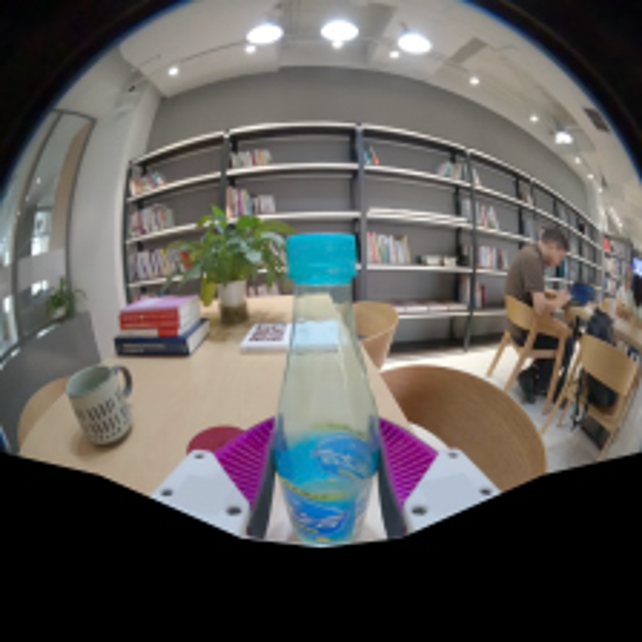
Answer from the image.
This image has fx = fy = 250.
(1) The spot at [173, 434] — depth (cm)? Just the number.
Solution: 27.3
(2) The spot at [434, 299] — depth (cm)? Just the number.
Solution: 237.0
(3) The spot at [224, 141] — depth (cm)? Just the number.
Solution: 155.2
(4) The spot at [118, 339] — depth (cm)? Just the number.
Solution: 49.7
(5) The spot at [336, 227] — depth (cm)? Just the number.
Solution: 212.5
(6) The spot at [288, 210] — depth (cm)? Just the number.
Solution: 202.7
